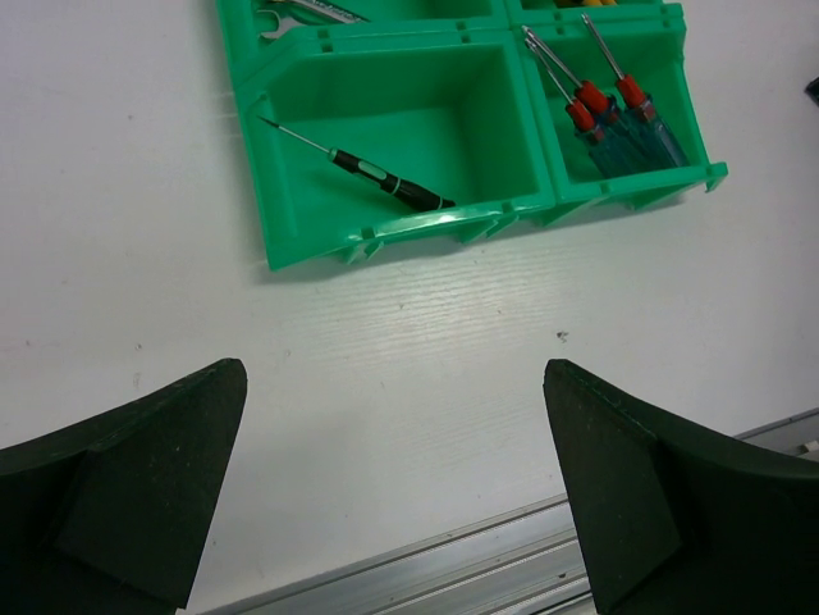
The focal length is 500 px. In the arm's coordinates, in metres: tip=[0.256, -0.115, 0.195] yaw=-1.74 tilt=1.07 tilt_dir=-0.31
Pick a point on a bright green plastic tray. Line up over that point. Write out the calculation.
Bright green plastic tray: at (442, 99)
Spot straight below the gripper: (333, 385)
Error right in the image ≈ 0.074 m
Error up in the image ≈ 0.209 m
Image right, in the arm's axes = (cos(yaw), sin(yaw)) = (cos(-1.74), sin(-1.74)) = (-0.168, -0.986)
Image up, in the arm's axes = (-sin(yaw), cos(yaw)) = (0.986, -0.168)
Move = error right * image right + error up * image up = 0.074 * (-0.168, -0.986) + 0.209 * (0.986, -0.168) = (0.194, -0.108) m
Target = tip + move = (0.256, -0.115) + (0.194, -0.108) = (0.450, -0.223) m
Length of the move = sqrt(0.194^2 + (-0.108)^2) = 0.222 m
Lined up before moving (within 0.02 m)? 0.222 >= 0.02, so no
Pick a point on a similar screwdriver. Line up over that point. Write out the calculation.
Similar screwdriver: at (413, 195)
Spot straight below the gripper: (333, 385)
Error right in the image ≈ 0.050 m
Error up in the image ≈ 0.129 m
Image right, in the arm's axes = (cos(yaw), sin(yaw)) = (cos(-1.74), sin(-1.74)) = (-0.168, -0.986)
Image up, in the arm's axes = (-sin(yaw), cos(yaw)) = (0.986, -0.168)
Move = error right * image right + error up * image up = 0.050 * (-0.168, -0.986) + 0.129 * (0.986, -0.168) = (0.119, -0.071) m
Target = tip + move = (0.256, -0.115) + (0.119, -0.071) = (0.375, -0.186) m
Length of the move = sqrt(0.119^2 + (-0.071)^2) = 0.139 m
Lined up before moving (within 0.02 m)? 0.139 >= 0.02, so no
